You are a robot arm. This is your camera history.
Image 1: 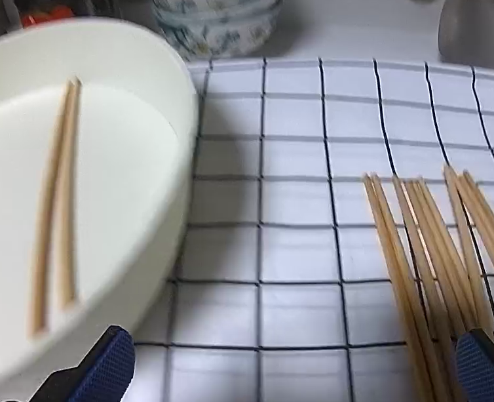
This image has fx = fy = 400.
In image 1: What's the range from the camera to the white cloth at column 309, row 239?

about 243mm

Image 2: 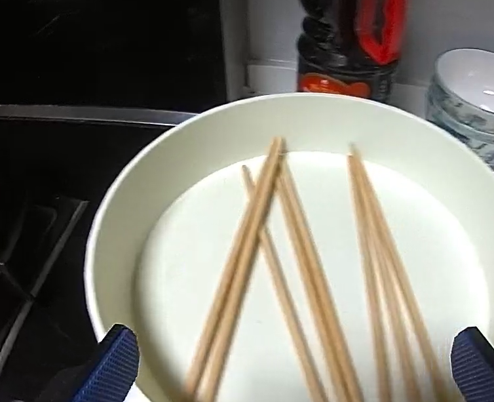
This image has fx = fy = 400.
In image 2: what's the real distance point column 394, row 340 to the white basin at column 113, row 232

about 201mm

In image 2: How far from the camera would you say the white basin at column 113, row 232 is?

about 264mm

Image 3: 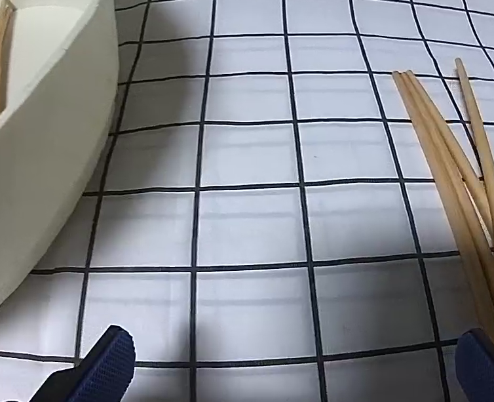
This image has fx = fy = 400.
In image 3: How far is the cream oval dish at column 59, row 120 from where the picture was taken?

about 130mm

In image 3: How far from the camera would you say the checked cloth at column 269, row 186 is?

about 182mm

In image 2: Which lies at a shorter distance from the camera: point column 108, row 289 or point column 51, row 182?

point column 108, row 289

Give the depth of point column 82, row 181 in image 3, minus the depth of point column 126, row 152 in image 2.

-261mm

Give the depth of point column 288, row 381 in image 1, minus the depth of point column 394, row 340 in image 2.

-48mm

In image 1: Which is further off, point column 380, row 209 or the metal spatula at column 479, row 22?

the metal spatula at column 479, row 22

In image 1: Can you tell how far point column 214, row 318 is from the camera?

about 213mm

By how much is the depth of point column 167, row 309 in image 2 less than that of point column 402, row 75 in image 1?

48mm

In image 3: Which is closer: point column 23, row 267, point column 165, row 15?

point column 23, row 267

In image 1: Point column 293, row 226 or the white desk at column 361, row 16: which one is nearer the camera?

point column 293, row 226

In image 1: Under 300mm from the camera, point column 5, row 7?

no

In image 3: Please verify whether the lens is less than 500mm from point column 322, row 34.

yes

